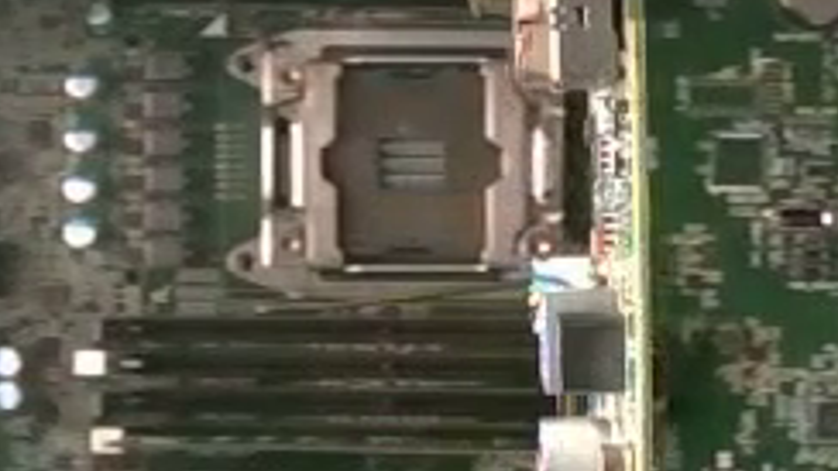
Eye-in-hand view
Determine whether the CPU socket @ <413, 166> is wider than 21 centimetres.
No

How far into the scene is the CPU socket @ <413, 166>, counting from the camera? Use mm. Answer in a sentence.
The z-distance from the camera to the CPU socket @ <413, 166> is 381 millimetres.

